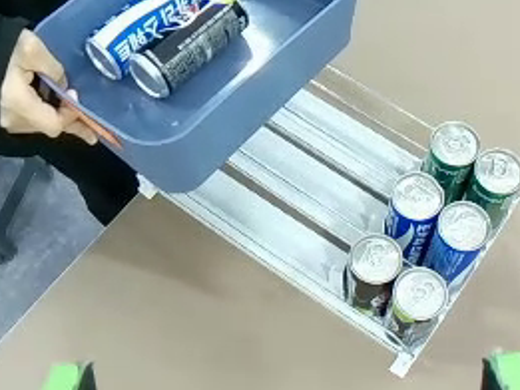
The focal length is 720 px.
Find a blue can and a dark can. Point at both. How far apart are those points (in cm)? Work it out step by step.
Blue can: at (415, 197), depth ≈ 68.4 cm
Dark can: at (375, 263), depth ≈ 67.1 cm
Difference in the image plane ≈ 7.3 cm
Depth difference = 68.4 - 67.1 = 1.3 cm
Distance = √(difference in the image plane² + depth difference²) = √(7.3² + 1.3²) = 7.4 cm
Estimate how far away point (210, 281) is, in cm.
79.7
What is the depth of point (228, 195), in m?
0.84
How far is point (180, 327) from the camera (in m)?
0.77
